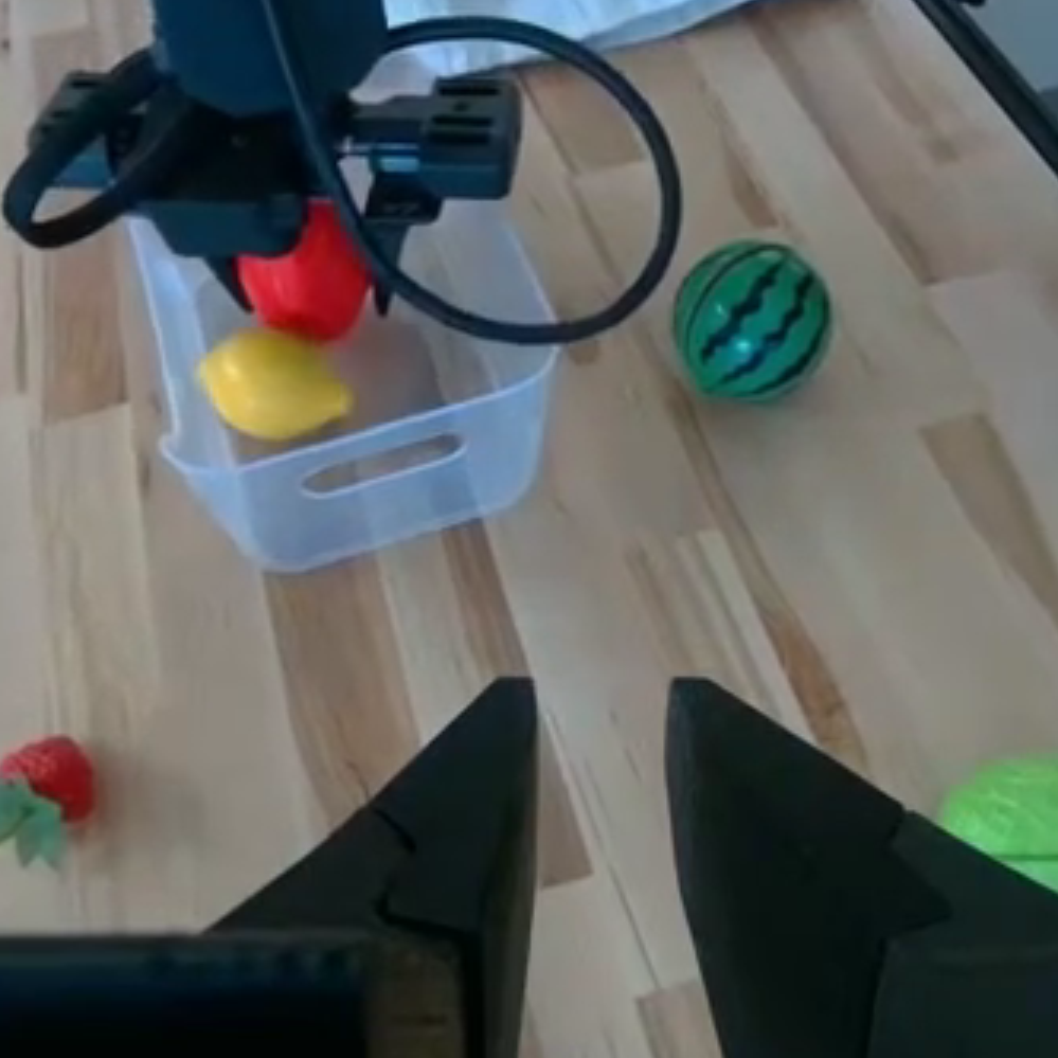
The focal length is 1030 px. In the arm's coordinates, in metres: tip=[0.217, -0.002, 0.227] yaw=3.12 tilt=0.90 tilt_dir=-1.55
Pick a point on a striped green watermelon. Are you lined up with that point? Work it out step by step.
Striped green watermelon: at (754, 316)
Going straight down, the gripper lands at: (610, 1030)
Error right in the picture ≈ 0.066 m
Error up in the picture ≈ 0.243 m
Picture right, in the arm's axes = (cos(yaw), sin(yaw)) = (cos(3.12), sin(3.12)) = (-1.000, 0.022)
Picture up, in the arm's axes = (-sin(yaw), cos(yaw)) = (-0.022, -1.000)
Move = error right × picture right + error up × picture up = 0.066 × (-1.000, 0.022) + 0.243 × (-0.022, -1.000) = (-0.071, -0.242) m
New position = tip + move = (0.217, -0.002) + (-0.071, -0.242) = (0.146, -0.244) m
Length of the move = √((-0.071)² + (-0.242)²) = 0.252 m
Lined up (within 0.02 m)? 0.252 ≥ 0.02, so no
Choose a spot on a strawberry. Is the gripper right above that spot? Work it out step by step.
Strawberry: at (33, 799)
Going straight down, the gripper lands at: (610, 1030)
Error right in the picture ≈ -0.183 m
Error up in the picture ≈ 0.065 m
Picture right, in the arm's axes = (cos(yaw), sin(yaw)) = (cos(3.12), sin(3.12)) = (-1.000, 0.022)
Picture up, in the arm's axes = (-sin(yaw), cos(yaw)) = (-0.022, -1.000)
Move = error right × picture right + error up × picture up = -0.183 × (-1.000, 0.022) + 0.065 × (-0.022, -1.000) = (0.182, -0.069) m
New position = tip + move = (0.217, -0.002) + (0.182, -0.069) = (0.399, -0.071) m
Length of the move = √(0.182² + (-0.069)²) = 0.195 m
Lined up (within 0.02 m)? 0.195 ≥ 0.02, so no
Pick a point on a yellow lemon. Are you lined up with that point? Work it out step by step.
Yellow lemon: at (274, 386)
Going straight down, the gripper lands at: (610, 1030)
Error right in the picture ≈ -0.116 m
Error up in the picture ≈ 0.215 m
Picture right, in the arm's axes = (cos(yaw), sin(yaw)) = (cos(3.12), sin(3.12)) = (-1.000, 0.022)
Picture up, in the arm's axes = (-sin(yaw), cos(yaw)) = (-0.022, -1.000)
Move = error right × picture right + error up × picture up = -0.116 × (-1.000, 0.022) + 0.215 × (-0.022, -1.000) = (0.111, -0.218) m
New position = tip + move = (0.217, -0.002) + (0.111, -0.218) = (0.328, -0.220) m
Length of the move = √(0.111² + (-0.218)²) = 0.245 m
Lined up (within 0.02 m)? 0.245 ≥ 0.02, so no
